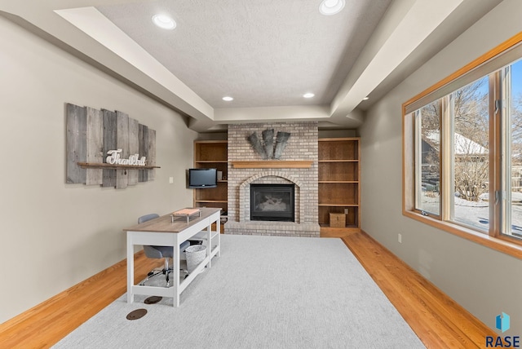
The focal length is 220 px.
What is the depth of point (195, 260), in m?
2.67
